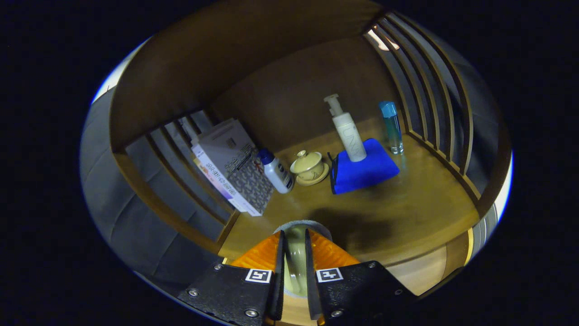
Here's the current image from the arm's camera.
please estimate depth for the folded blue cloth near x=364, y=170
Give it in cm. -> Roughly 28.2cm
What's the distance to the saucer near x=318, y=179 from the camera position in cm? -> Roughly 33.9cm
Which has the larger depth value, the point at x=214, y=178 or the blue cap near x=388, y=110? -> The point at x=214, y=178
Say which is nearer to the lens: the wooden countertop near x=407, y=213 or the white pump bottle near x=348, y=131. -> The wooden countertop
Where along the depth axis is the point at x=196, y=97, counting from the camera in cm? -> Roughly 26.6cm
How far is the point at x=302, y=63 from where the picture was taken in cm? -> Roughly 27.7cm
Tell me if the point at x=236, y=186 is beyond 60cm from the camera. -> No
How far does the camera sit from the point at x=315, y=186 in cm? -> Roughly 34.6cm
